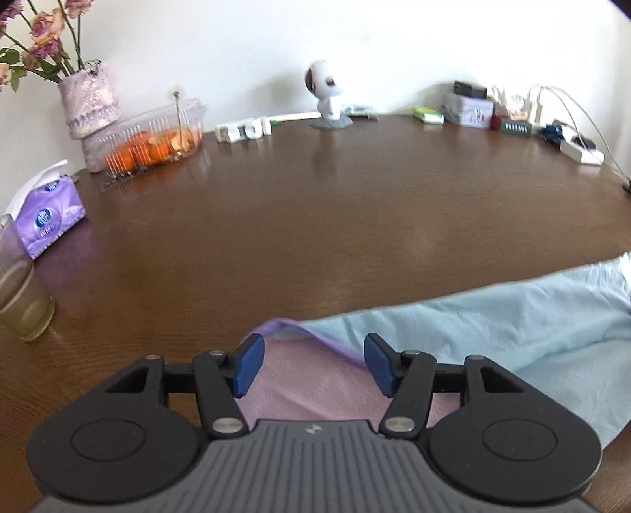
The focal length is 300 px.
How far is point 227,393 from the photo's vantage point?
0.239 feet

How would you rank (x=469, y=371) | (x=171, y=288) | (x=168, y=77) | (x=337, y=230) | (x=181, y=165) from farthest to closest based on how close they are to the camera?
1. (x=168, y=77)
2. (x=181, y=165)
3. (x=337, y=230)
4. (x=171, y=288)
5. (x=469, y=371)

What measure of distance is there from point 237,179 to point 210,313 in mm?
221

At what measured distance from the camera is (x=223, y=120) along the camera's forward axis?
57.7 centimetres

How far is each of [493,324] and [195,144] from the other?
21.30 inches

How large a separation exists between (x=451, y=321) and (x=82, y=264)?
1.239ft

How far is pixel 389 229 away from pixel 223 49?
53.0 cm

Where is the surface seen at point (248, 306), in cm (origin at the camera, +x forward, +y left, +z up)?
(21.6, 5.1, -2.9)

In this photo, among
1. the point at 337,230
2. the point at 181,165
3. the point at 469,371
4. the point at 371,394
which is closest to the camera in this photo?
the point at 469,371

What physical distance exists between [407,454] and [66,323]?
0.997 ft

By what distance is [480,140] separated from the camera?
18.63 inches

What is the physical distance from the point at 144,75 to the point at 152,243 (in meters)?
0.487

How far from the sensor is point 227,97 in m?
0.545

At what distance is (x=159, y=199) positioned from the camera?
355 mm

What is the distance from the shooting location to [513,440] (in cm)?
4.4

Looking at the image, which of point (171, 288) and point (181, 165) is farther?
point (181, 165)

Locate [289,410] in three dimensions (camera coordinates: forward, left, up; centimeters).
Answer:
(14.9, 1.5, -7.9)

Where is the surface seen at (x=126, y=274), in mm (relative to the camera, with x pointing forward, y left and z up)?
(250, 188, -8)

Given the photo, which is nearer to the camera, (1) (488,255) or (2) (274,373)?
(2) (274,373)

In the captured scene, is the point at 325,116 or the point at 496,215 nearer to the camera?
the point at 496,215

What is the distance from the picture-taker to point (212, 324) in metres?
0.205

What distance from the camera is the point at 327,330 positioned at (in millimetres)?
186

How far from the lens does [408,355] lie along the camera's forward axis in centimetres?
10.2
